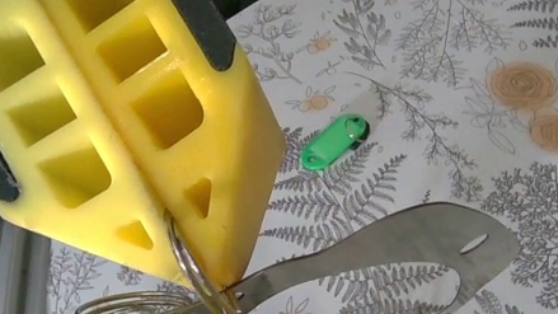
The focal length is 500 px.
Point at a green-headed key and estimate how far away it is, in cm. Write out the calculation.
Pixel: (333, 141)
Edge pixels: (301, 163), (365, 119)
Size in pixels = √((365 − 301)² + (163 − 119)²) = 78 px
True size ≈ 5.0 cm
Depth = focal length × true size ÷ size in pixels = 500 × 5.0 ÷ 78 = 32.1 cm
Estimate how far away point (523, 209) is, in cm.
26.9
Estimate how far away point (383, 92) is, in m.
0.336
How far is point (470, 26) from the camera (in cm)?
35.2
